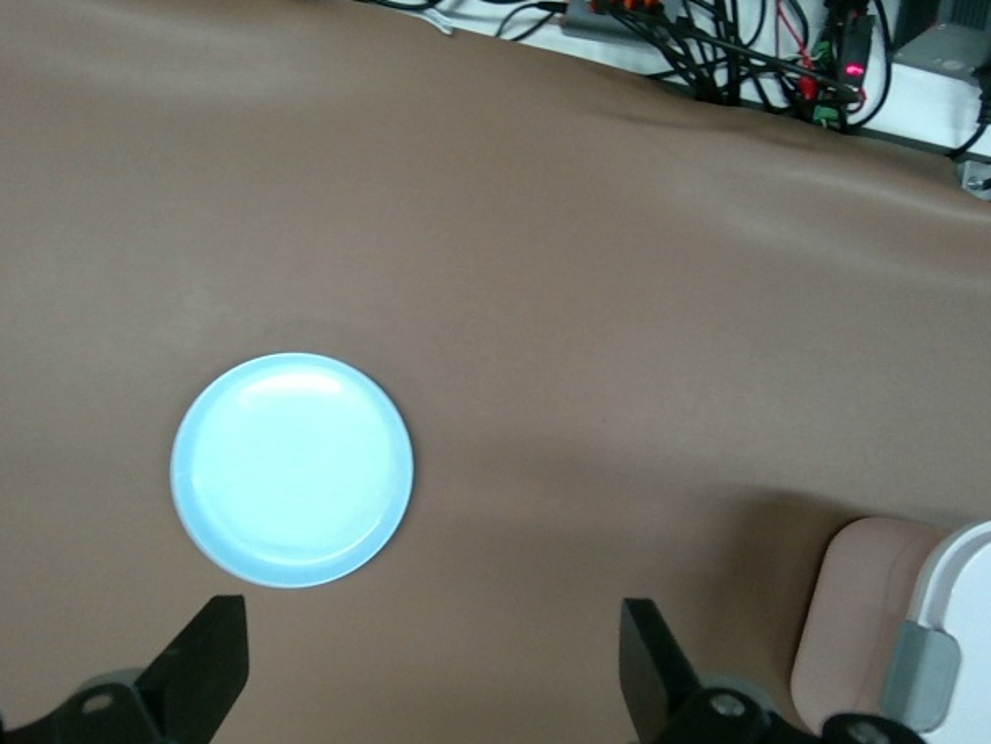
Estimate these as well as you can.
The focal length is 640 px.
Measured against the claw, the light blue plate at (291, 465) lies left.
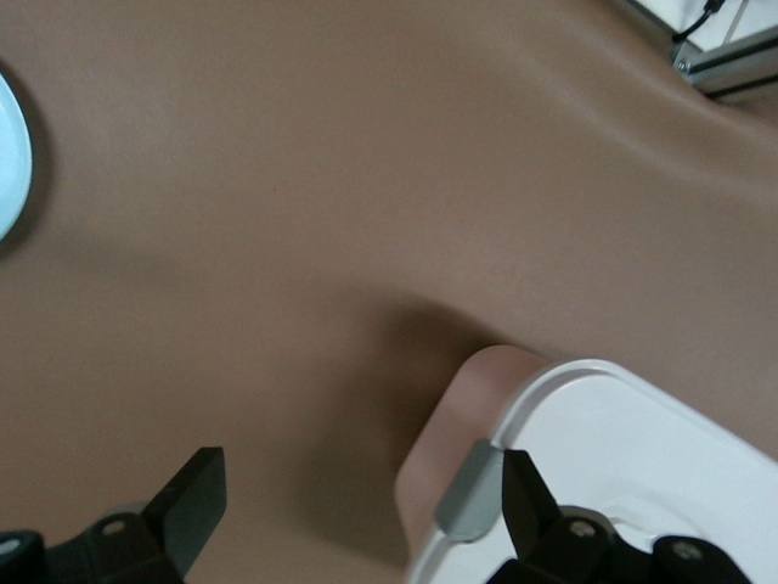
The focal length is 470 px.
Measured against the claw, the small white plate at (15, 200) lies left.
